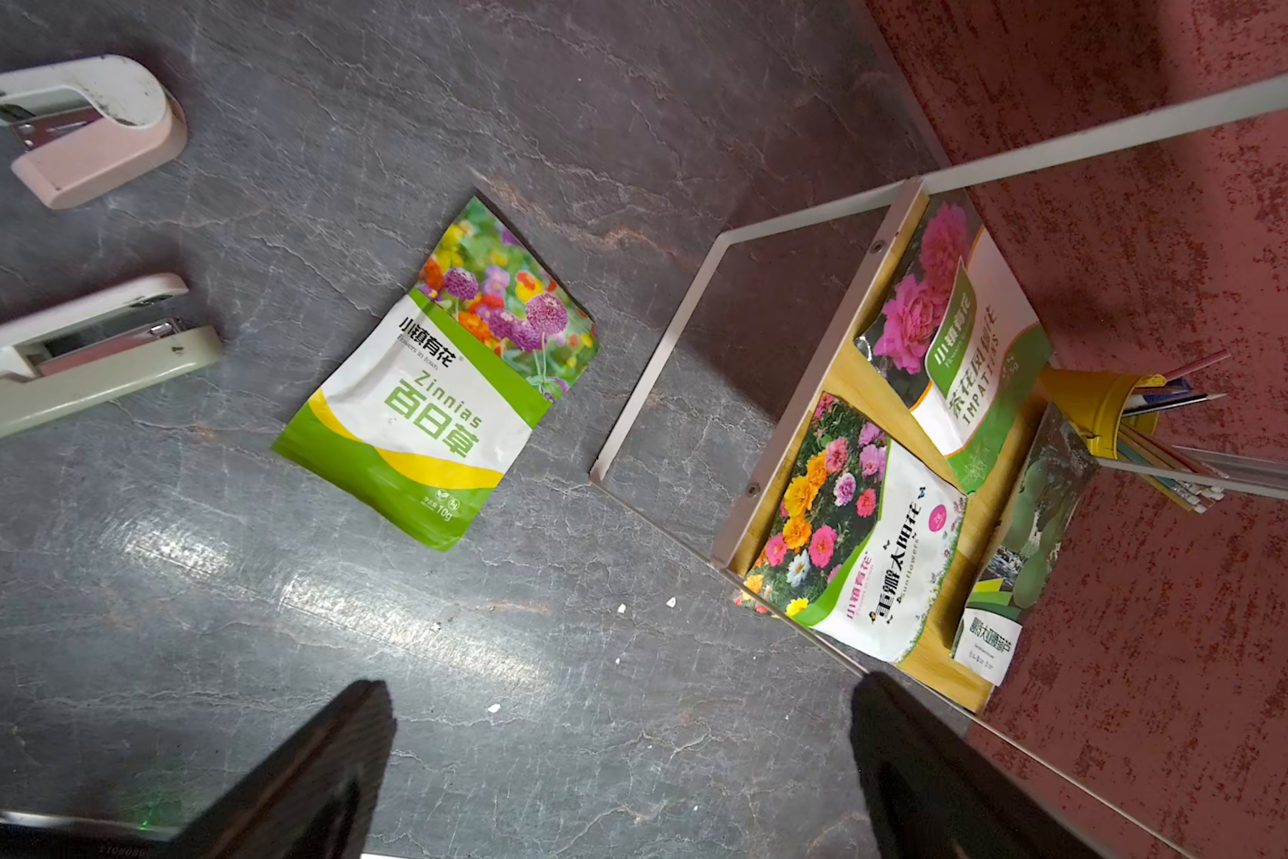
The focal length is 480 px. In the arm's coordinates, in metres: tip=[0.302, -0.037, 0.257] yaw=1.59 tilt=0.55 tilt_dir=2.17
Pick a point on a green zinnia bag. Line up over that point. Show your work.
Green zinnia bag: at (442, 379)
Spot straight below the gripper: (449, 449)
Offset right in the picture: about -0.001 m
Offset up in the picture: about 0.042 m
Picture right, in the arm's axes = (cos(yaw), sin(yaw)) = (cos(1.59), sin(1.59)) = (-0.019, 1.000)
Picture up, in the arm's axes = (-sin(yaw), cos(yaw)) = (-1.000, -0.019)
Move = offset right * picture right + offset up * picture up = -0.001 * (-0.019, 1.000) + 0.042 * (-1.000, -0.019) = (-0.042, -0.002) m
Target = tip + move = (0.302, -0.037) + (-0.042, -0.002) = (0.260, -0.039) m
Distance to move = sqrt((-0.042)^2 + (-0.002)^2) = 0.042 m
Already lined up (within 0.02 m)? 0.042 >= 0.02, so no
